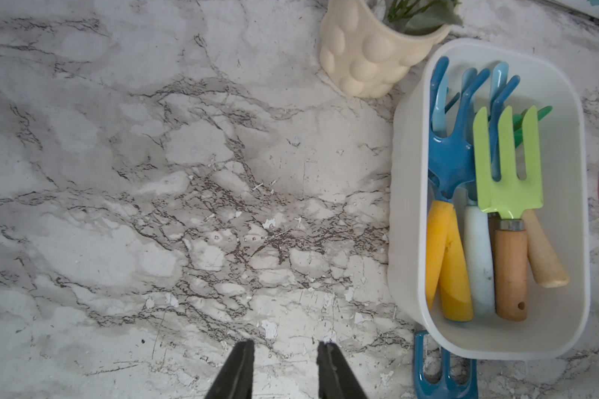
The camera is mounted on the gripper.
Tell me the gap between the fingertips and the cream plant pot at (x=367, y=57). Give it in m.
0.211 metres
